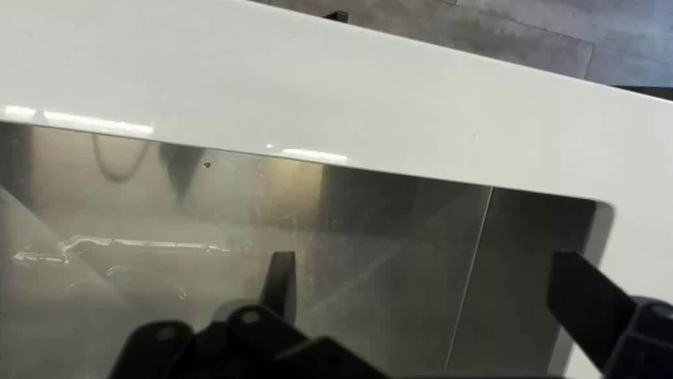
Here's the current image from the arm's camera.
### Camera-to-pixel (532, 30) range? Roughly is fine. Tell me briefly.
About 5ft.

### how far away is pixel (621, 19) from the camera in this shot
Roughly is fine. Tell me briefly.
The camera is 6ft from pixel (621, 19).

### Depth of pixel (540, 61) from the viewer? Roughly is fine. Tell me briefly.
Estimated at 6ft.

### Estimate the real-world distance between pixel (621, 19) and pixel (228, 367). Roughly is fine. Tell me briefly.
I'd say 7ft.

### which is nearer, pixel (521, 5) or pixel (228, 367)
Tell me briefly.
Pixel (228, 367) is closest.

